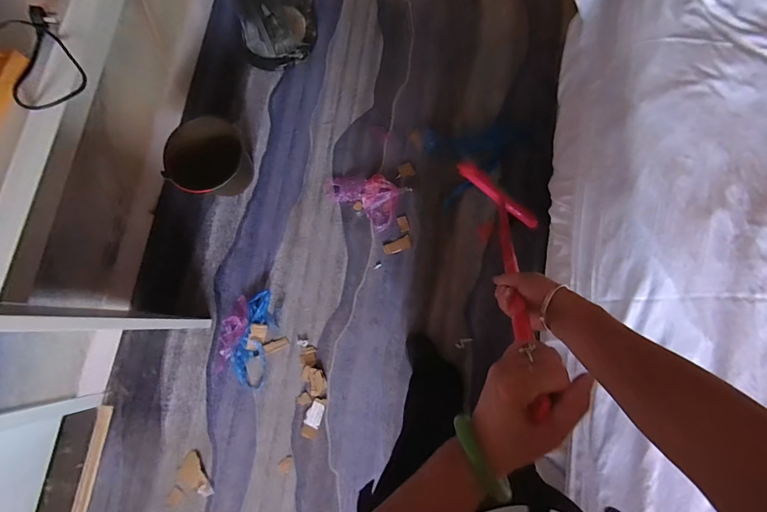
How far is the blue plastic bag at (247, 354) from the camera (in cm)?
126.6
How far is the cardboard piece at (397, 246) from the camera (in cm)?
132.8
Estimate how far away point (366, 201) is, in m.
1.32
